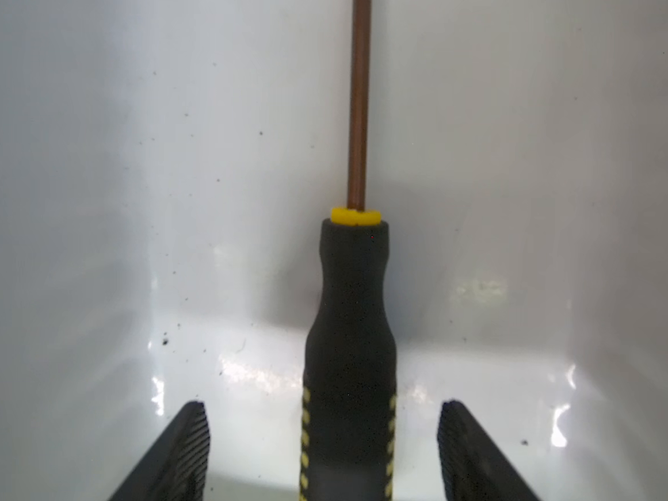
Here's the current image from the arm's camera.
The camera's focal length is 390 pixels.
- which direction should the robot hand go, and how much, to face the screwdriver @ column 353, row 285 straight on
- Centering the claw on the screwdriver @ column 353, row 285 means moving it 0 inches right and 1 inch up.
